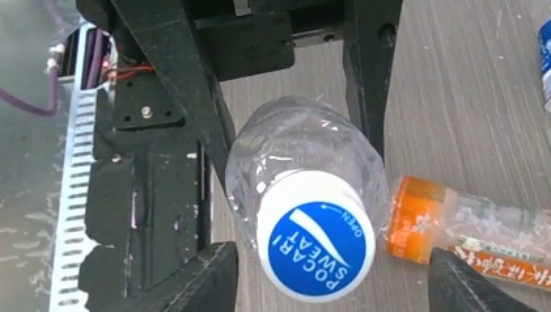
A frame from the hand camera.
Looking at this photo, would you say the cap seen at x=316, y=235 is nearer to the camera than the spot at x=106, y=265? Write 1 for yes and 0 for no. 1
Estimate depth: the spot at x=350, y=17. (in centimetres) 22.6 centimeters
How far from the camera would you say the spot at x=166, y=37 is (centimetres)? 21.1 centimeters
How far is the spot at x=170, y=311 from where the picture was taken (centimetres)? 9.8 centimeters
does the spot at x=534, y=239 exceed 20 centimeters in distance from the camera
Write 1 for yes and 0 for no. 1
